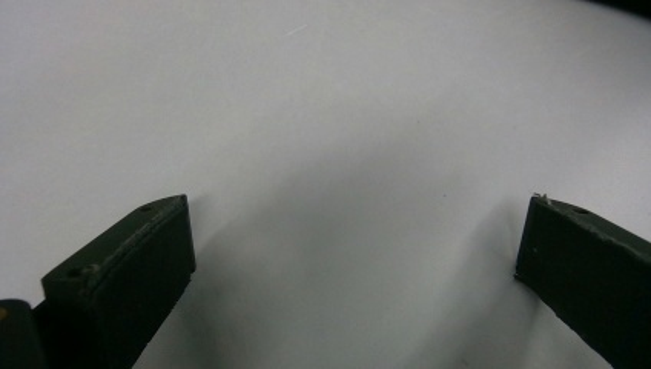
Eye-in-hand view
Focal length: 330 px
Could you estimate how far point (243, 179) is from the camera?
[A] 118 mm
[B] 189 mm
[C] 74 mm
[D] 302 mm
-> A
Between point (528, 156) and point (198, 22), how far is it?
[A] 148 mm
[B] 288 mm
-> A
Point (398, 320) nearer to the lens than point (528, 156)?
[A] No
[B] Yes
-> B
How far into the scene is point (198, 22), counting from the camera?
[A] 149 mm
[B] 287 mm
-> A
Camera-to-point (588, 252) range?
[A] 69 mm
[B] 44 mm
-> A
